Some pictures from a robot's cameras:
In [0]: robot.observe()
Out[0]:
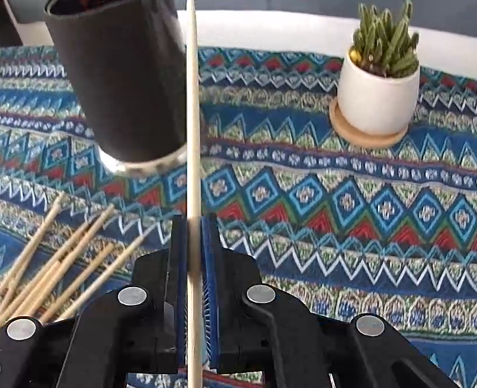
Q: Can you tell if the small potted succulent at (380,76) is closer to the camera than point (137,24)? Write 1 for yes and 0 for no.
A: 0
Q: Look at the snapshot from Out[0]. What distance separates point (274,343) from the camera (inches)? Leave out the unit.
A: 2.7
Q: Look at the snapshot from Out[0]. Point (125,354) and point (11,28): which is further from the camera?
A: point (11,28)
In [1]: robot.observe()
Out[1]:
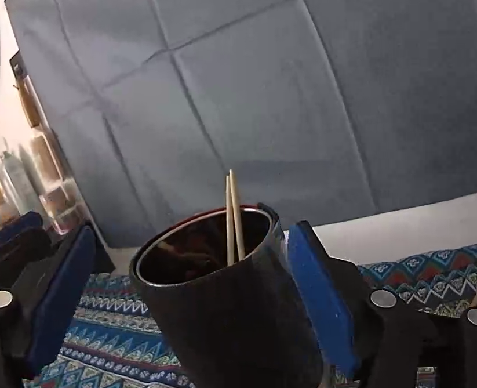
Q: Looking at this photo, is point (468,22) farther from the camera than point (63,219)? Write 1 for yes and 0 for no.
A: 0
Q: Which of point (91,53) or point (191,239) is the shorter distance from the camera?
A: point (191,239)
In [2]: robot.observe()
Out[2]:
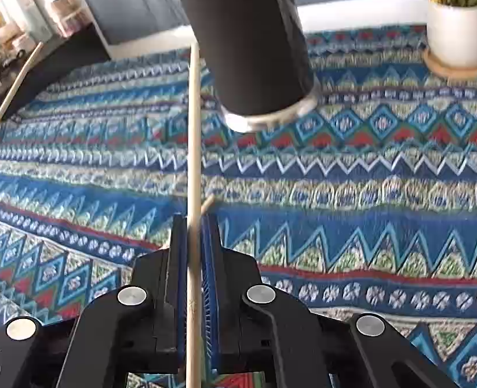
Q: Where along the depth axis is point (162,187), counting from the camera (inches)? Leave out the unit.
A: 12.9
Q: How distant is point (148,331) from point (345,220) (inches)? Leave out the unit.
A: 7.7
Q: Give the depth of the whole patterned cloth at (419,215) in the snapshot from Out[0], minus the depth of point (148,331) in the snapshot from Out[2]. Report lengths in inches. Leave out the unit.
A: 7.7
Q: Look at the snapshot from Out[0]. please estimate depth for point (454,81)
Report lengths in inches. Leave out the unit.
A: 14.1
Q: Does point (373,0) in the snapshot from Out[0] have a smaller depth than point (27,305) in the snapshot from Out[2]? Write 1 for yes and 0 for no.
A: 0
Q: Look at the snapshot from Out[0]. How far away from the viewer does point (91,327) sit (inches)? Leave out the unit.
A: 2.7
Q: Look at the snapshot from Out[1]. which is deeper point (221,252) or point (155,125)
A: point (155,125)
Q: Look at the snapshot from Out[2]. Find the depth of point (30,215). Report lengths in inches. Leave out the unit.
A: 14.1
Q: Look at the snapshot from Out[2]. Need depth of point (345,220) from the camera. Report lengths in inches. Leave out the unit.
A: 9.6
